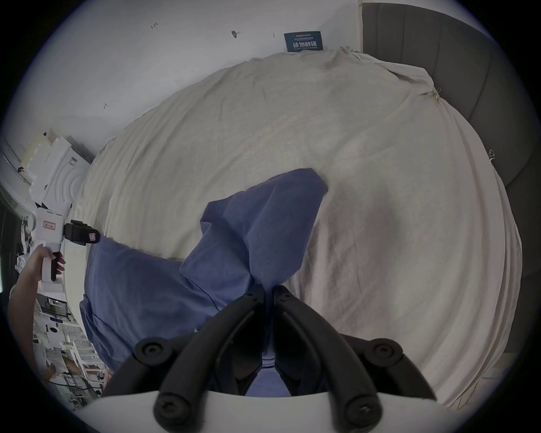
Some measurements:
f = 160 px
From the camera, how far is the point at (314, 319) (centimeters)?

6.4 centimeters

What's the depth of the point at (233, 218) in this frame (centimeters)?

16.8 centimeters

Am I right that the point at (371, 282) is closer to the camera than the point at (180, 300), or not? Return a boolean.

true

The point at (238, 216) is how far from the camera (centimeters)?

16.6 centimeters

